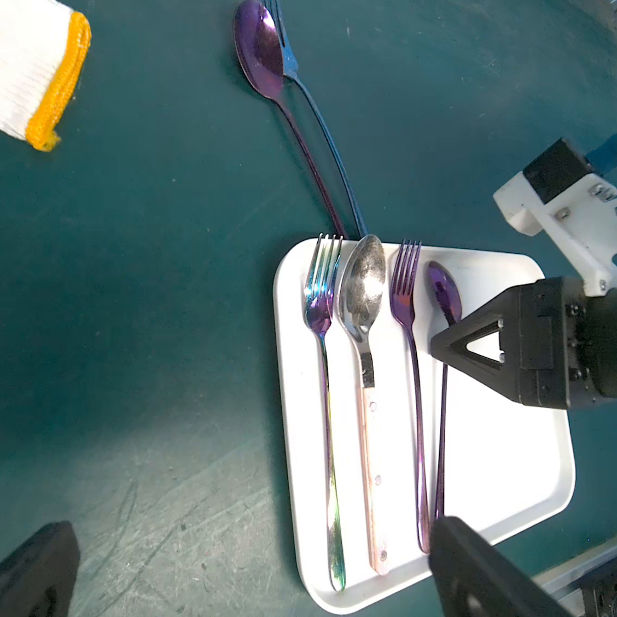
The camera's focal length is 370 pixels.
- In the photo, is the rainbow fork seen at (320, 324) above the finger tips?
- Yes.
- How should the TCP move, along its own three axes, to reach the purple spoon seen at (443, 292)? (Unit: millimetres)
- Right 151 mm / down 39 mm / forward 205 mm.
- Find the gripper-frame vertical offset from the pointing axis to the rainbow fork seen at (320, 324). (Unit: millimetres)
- Down 33 mm.
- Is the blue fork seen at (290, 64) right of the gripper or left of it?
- Right.
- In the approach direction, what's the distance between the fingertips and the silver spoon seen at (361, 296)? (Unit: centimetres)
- 15.8 cm.
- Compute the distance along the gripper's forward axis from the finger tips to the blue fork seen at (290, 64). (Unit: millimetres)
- 246 mm.
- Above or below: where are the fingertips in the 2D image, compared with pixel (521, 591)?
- Above.
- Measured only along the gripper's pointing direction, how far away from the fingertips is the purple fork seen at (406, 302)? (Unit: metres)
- 0.187 m.
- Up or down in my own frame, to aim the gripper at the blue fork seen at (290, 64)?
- Up.
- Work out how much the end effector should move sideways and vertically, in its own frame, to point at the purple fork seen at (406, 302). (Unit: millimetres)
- Right 115 mm / down 38 mm.
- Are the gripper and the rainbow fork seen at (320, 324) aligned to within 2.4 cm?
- No.
